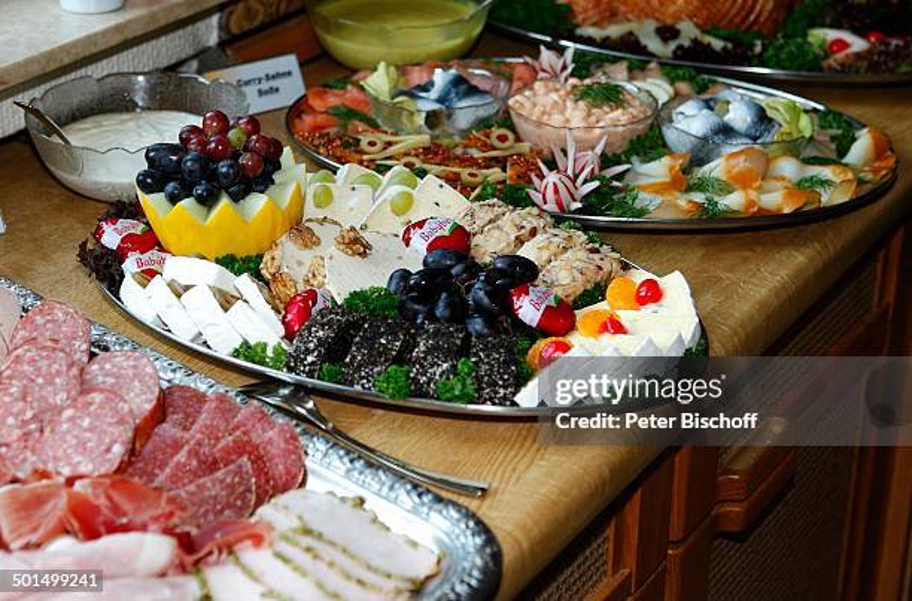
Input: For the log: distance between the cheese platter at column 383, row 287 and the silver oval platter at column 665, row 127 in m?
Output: 0.37
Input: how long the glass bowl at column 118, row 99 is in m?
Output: 0.16
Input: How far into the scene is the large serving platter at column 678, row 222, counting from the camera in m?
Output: 1.51
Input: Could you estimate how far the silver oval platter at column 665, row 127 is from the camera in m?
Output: 1.64
